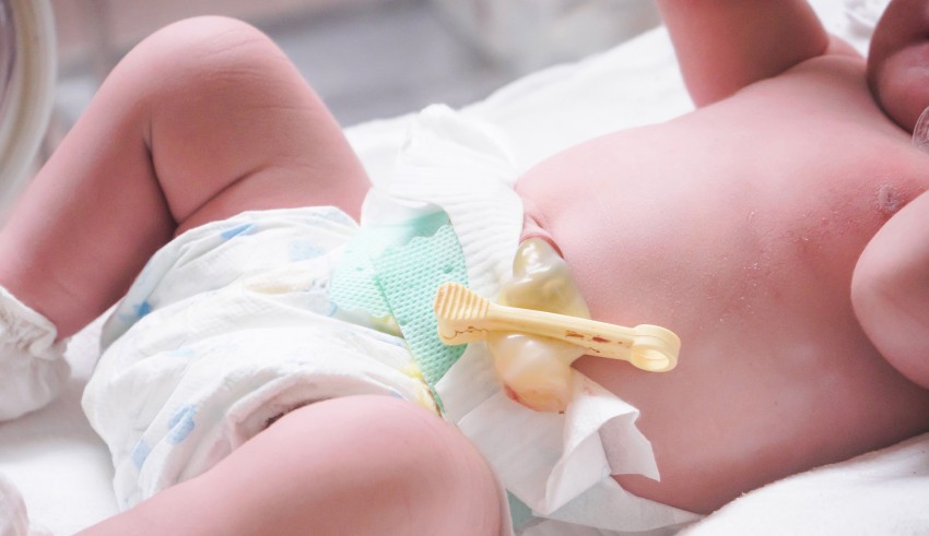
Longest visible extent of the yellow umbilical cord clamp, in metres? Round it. around 0.06 meters
